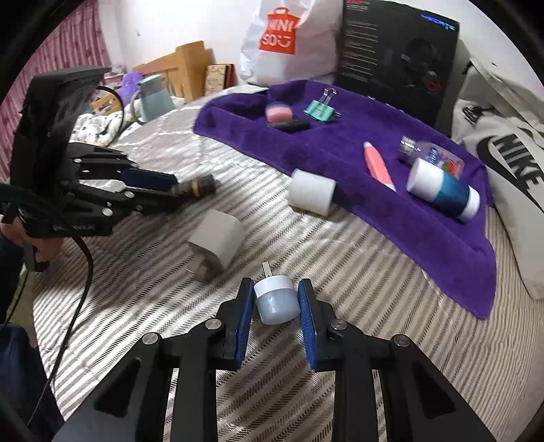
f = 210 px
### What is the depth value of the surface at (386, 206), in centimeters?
13.4cm

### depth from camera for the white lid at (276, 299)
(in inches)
4.0in

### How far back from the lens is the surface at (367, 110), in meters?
0.264m

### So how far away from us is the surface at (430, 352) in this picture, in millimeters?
94mm

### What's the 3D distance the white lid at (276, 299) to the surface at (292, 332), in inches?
1.1in

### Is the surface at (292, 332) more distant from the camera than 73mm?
Yes

